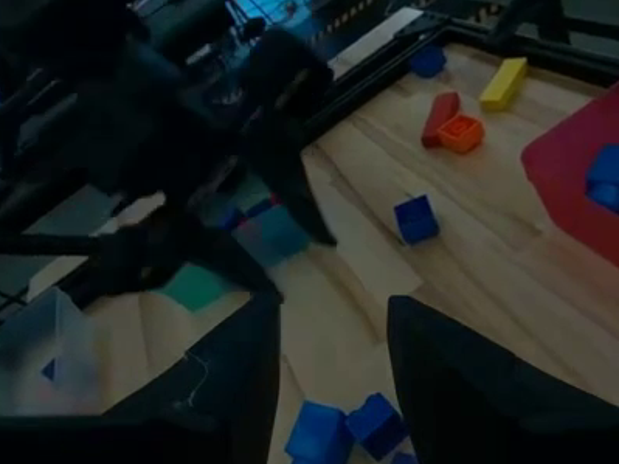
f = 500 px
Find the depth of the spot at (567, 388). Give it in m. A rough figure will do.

Looking through the camera, the spot at (567, 388) is about 0.07m away.

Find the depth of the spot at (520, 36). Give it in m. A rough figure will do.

Looking through the camera, the spot at (520, 36) is about 0.57m away.

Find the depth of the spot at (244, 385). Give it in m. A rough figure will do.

Looking through the camera, the spot at (244, 385) is about 0.07m away.

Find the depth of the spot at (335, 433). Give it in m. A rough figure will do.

Looking through the camera, the spot at (335, 433) is about 0.34m away.

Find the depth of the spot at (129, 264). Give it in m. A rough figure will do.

Looking through the camera, the spot at (129, 264) is about 0.29m away.

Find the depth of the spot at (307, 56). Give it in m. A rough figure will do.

Looking through the camera, the spot at (307, 56) is about 0.27m away.

